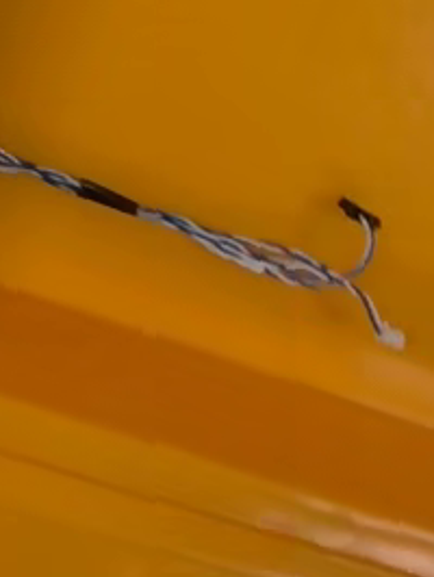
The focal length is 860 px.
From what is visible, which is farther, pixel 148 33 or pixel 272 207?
pixel 272 207

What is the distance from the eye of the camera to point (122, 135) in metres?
0.26

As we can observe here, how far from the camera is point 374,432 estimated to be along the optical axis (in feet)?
0.96

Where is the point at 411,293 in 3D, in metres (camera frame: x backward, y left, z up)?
(-0.291, -0.063, -0.001)

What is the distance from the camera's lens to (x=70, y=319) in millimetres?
273

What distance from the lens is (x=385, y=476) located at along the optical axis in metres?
0.27

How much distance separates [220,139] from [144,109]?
0.083 ft

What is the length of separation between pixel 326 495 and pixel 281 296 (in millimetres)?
70

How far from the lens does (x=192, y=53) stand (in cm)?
25.5

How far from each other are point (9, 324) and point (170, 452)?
0.07 meters

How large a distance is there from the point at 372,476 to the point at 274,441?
31 mm

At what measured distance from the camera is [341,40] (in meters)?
0.26

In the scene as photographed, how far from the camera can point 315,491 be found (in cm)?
24.0

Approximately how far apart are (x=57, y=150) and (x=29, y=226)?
2.6 cm

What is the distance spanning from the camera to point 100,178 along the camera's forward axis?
26.4 cm

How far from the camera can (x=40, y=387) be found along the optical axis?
22.9 centimetres

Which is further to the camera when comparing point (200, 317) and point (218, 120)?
point (200, 317)

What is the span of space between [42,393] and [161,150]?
0.09 meters

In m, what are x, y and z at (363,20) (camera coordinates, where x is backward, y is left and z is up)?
(-0.259, -0.043, 0.080)

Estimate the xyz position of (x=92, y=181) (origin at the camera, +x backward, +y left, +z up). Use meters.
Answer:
(-0.264, 0.039, 0.034)
